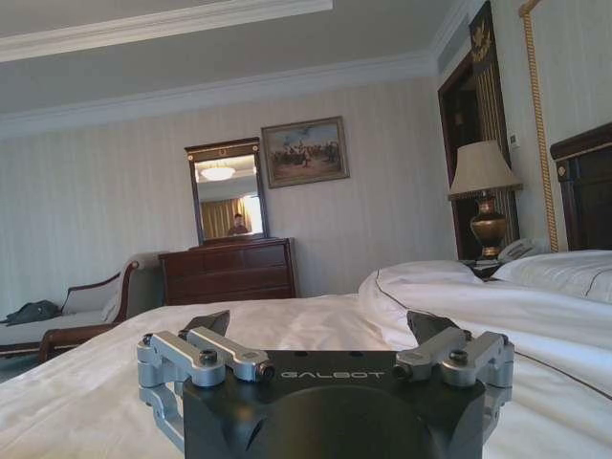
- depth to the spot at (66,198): 3.62m
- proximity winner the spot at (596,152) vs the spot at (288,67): The spot at (596,152)
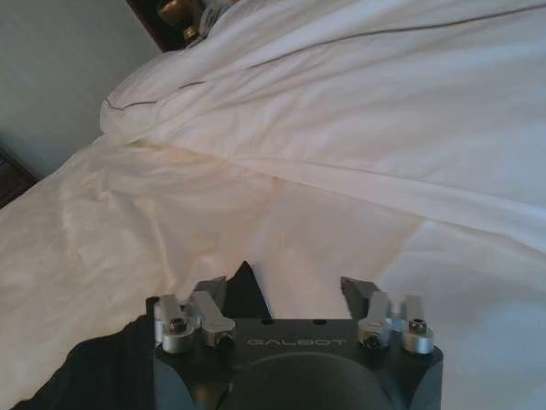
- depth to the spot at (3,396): 0.41m
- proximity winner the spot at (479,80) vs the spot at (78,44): The spot at (479,80)
